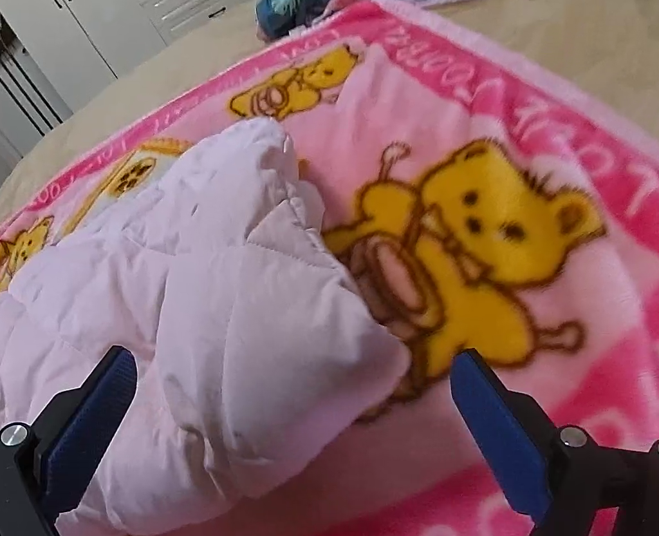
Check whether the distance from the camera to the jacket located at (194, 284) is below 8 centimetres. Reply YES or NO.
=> NO
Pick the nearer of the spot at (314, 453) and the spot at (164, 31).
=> the spot at (314, 453)
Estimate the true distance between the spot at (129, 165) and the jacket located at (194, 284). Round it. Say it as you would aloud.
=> fifty-four centimetres
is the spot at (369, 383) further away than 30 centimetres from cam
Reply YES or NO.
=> NO
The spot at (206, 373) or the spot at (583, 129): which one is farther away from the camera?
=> the spot at (583, 129)
